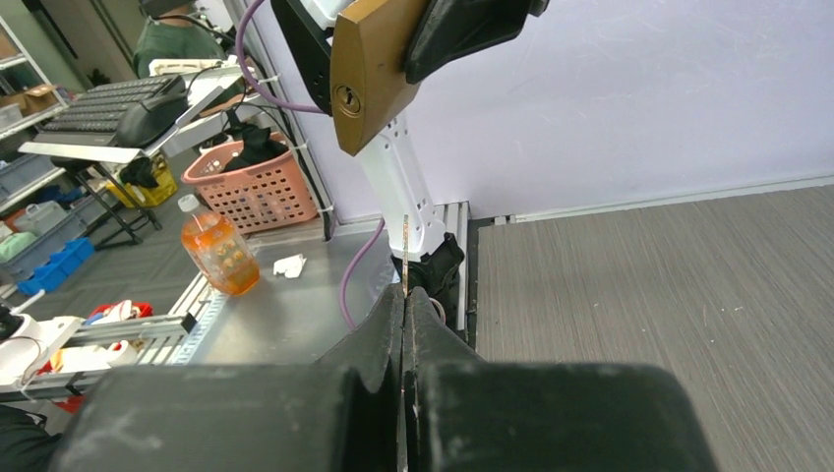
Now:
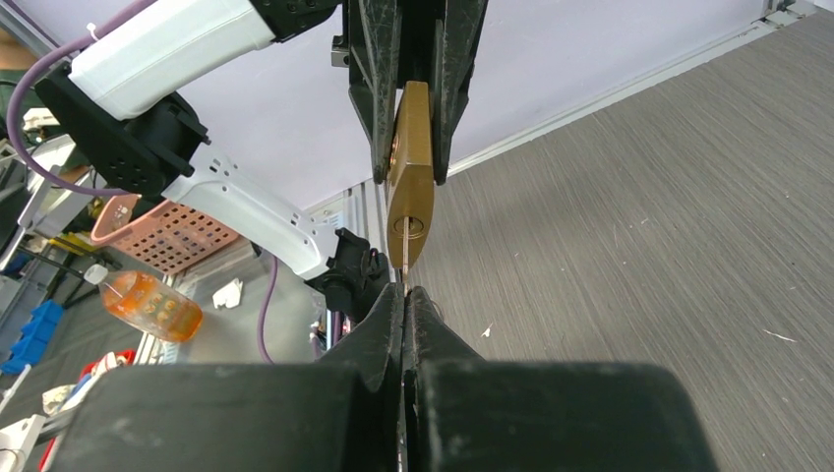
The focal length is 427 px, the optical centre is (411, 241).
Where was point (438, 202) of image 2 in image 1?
[521, 239]
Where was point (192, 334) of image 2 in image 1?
[244, 291]
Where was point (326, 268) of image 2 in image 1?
[418, 260]
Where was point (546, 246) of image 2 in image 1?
[629, 305]
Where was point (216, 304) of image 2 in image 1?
[276, 271]
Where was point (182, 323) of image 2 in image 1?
[241, 276]
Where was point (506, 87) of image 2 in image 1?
[612, 155]
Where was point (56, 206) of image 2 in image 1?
[182, 132]
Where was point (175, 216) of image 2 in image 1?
[266, 180]
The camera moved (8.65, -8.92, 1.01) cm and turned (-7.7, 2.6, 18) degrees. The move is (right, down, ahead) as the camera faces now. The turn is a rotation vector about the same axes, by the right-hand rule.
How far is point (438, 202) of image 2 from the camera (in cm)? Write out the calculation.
Match in image 1: (521, 239)
Lens distortion: small
Without the rotation = (521, 239) rotated by (7.7, -2.6, -18) degrees = (487, 151)
Disparity in y = 151 − 202 = -51 px
Pixels from centre = 151 − 241 = -90 px
Depth = (focal length × move down − pixels from centre × move ahead) ÷ disparity = (427 × (-8.92) − (-90) × 1.01) ÷ (-51) = (-3808.84 − (-90.9)) ÷ (-51) = -3717.94 ÷ (-51) = 72.9 cm
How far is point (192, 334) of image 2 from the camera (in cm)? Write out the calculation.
Match in image 1: (244, 291)
Lens distortion: small
Without the rotation = (244, 291) rotated by (7.7, -2.6, -18) degrees = (239, 287)
Disparity in x = 239 − 192 = 47 px
Pixels from centre = 239 − 411 = -172 px
Depth = (focal length × move right − pixels from centre × move ahead) ÷ disparity = (427 × 8.65 − (-172) × 1.01) ÷ 47 = (3693.55 − (-173.72)) ÷ 47 = 3867.27 ÷ 47 = 82.3 cm
